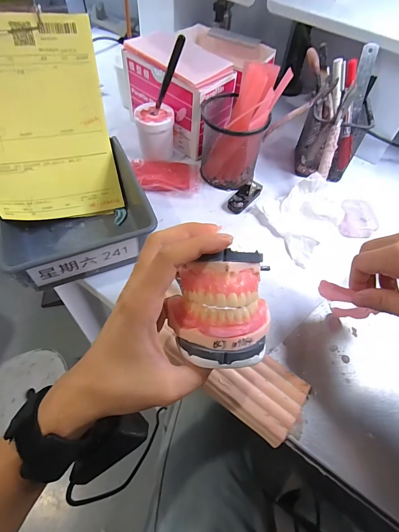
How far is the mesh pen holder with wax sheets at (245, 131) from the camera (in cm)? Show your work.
Endpoints: (259, 62), (211, 185)
True size ≈ 17.8 cm
Size in the image = √((259 − 211)² + (185 − 62)²) = 132 px
Focal length ≈ 310 px
Distance = focal length × true size ÷ size in the image = 310 × 17.8 ÷ 132 = 41.8 cm
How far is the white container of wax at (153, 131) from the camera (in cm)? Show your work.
Endpoints: (153, 102), (153, 161)
True size ≈ 8.6 cm
Size in the image = 161 − 102 = 59 px
Distance = focal length × true size ÷ size in the image = 310 × 8.6 ÷ 59 = 45.2 cm
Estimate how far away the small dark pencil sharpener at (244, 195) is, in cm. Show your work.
Endpoints: (229, 211), (258, 183)
True size ≈ 5.7 cm
Size in the image = √((258 − 229)² + (211 − 183)²) = 40 px
Distance = focal length × true size ÷ size in the image = 310 × 5.7 ÷ 40 = 44.2 cm
